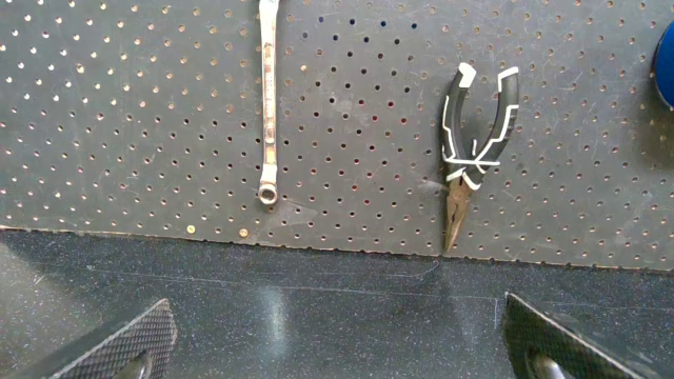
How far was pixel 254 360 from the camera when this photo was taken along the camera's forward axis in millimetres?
237

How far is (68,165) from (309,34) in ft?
0.843

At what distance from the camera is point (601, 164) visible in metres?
0.307

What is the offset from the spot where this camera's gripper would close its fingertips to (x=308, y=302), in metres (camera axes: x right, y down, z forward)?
(-0.018, 0.058, 0.187)

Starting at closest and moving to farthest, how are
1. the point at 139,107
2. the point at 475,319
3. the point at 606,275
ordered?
1. the point at 475,319
2. the point at 139,107
3. the point at 606,275

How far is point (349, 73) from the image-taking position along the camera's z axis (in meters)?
0.294

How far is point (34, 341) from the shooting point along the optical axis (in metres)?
0.240

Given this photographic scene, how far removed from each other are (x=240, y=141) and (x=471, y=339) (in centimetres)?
25.2

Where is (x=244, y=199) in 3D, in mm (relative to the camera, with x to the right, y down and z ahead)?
(-81, 9, 327)

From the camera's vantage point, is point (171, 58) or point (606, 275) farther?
point (606, 275)

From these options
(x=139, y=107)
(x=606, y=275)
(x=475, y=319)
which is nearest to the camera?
(x=475, y=319)

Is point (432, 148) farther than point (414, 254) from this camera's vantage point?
No

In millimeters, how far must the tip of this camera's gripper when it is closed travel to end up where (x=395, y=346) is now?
181

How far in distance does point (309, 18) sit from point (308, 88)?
57 millimetres

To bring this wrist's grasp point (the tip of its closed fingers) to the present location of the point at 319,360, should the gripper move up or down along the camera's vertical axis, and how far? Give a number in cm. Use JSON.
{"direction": "down", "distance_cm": 8.4}

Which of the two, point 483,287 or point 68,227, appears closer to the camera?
point 483,287

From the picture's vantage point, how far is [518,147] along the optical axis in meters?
0.306

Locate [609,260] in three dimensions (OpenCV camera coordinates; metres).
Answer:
(0.276, 0.069, 0.333)

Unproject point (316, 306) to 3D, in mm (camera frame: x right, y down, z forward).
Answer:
(-11, 96, 279)

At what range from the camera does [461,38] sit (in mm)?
284

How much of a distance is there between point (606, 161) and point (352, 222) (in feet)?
0.777

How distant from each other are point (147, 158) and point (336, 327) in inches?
8.99

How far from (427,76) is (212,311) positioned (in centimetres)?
26.4

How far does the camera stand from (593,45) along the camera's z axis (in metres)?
0.281

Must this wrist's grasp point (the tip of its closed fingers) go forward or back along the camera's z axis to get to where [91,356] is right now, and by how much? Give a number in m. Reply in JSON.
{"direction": "back", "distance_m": 0.027}

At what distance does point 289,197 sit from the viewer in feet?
1.067

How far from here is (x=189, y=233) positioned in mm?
338
